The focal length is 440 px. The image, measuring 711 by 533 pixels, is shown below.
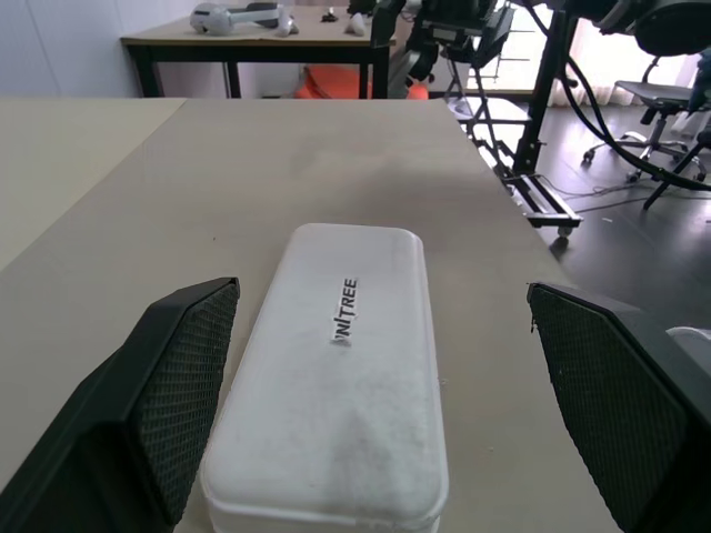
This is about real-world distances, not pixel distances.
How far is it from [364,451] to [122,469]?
112 millimetres

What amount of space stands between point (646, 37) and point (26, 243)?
50.5 cm

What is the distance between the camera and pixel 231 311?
0.099 metres

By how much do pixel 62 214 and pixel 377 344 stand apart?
32.7 cm

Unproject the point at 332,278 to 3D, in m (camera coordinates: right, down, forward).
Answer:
(-0.013, 0.006, 0.248)

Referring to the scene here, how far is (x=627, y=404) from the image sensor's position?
0.222 ft

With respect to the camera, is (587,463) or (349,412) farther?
(349,412)

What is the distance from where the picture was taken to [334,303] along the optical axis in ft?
0.754

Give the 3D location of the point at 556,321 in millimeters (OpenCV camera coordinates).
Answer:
(42, 11, 91)

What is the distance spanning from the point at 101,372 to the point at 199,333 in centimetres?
1.8

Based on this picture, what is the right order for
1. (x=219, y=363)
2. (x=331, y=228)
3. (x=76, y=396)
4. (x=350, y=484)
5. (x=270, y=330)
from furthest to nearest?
(x=331, y=228) → (x=270, y=330) → (x=350, y=484) → (x=219, y=363) → (x=76, y=396)

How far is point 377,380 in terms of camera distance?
0.611 feet

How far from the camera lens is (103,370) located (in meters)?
0.062

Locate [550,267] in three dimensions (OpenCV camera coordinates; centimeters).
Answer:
(13.7, -0.1, 30.8)

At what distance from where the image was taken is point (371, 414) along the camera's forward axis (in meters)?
0.171

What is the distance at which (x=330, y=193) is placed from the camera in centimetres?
41.5

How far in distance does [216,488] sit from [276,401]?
3.9 cm

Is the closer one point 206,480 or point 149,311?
point 149,311

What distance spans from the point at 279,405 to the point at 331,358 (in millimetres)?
34

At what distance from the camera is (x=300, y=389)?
181 millimetres

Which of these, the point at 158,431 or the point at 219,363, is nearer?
the point at 158,431

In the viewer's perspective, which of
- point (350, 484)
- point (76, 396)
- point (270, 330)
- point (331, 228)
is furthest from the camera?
point (331, 228)

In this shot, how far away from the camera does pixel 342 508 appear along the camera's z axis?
0.142 m
